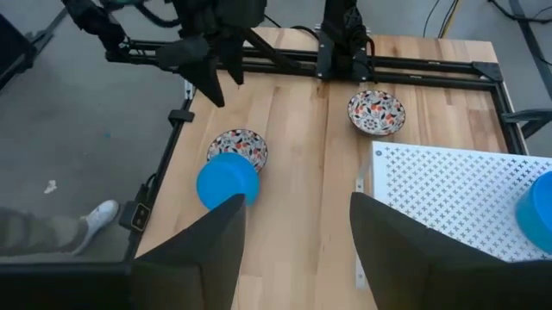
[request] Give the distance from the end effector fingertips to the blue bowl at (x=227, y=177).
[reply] approximately 0.392 m
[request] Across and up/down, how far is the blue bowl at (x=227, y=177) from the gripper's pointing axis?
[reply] left: 0.092 m and down: 0.151 m
